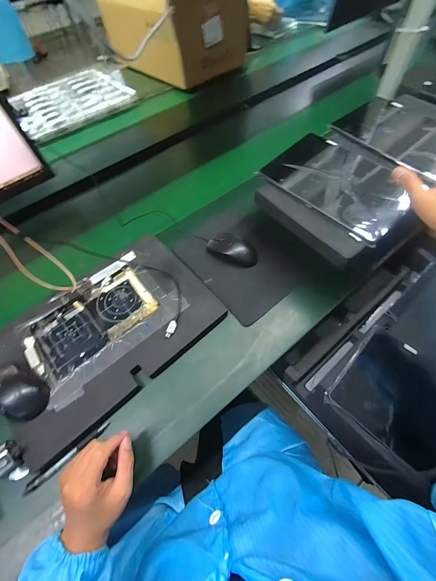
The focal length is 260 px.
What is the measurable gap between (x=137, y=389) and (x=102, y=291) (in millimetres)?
208

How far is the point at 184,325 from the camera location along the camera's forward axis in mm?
472

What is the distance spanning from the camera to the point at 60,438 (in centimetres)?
38.5

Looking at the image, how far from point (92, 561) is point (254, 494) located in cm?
21.2

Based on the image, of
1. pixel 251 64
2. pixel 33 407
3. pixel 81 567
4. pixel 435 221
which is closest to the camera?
pixel 81 567

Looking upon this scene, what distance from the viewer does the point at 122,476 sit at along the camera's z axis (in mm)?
331

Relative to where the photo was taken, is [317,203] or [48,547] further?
[317,203]

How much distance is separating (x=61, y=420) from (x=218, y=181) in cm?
64.4

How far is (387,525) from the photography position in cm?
21.8

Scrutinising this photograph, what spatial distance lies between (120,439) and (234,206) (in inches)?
21.39

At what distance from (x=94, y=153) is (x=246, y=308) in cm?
78.2

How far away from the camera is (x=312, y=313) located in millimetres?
511

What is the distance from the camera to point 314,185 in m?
0.48

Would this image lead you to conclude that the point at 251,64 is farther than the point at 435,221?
Yes

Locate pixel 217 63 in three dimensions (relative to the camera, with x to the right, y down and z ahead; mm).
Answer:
(-2, -861, 978)

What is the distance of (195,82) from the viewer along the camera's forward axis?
3.212ft

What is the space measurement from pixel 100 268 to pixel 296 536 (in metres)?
0.53

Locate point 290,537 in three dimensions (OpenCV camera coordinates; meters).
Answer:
(0.078, 0.268, 0.279)

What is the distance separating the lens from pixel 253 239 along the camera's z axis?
580mm

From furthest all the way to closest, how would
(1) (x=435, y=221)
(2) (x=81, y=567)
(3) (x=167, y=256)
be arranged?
(3) (x=167, y=256)
(1) (x=435, y=221)
(2) (x=81, y=567)

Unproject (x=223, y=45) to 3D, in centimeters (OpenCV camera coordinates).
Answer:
(2.2, -90.2, 94.9)

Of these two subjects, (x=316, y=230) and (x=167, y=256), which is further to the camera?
(x=167, y=256)

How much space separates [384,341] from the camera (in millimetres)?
557
